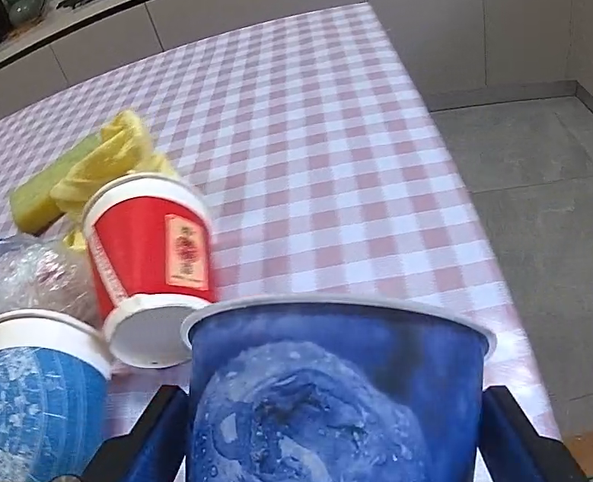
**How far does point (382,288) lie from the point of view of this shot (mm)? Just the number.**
230

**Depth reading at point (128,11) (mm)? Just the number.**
1516

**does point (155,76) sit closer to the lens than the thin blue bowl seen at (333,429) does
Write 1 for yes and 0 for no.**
0

